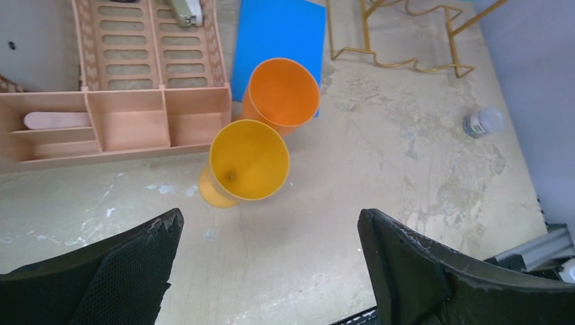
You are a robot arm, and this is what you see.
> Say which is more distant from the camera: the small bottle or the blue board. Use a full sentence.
From the camera's viewpoint, the farther of the small bottle and the blue board is the small bottle.
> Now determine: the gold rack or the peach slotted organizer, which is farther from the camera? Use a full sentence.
For the gold rack versus the peach slotted organizer, the deeper object is the gold rack.
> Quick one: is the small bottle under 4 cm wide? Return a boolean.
false
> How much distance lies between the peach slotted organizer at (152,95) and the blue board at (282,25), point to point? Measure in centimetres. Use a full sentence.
Between the peach slotted organizer at (152,95) and the blue board at (282,25), the distance is 28.2 cm.
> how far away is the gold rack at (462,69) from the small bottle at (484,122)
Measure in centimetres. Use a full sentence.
The real-world distance between the small bottle at (484,122) and the gold rack at (462,69) is approximately 15.9 cm.
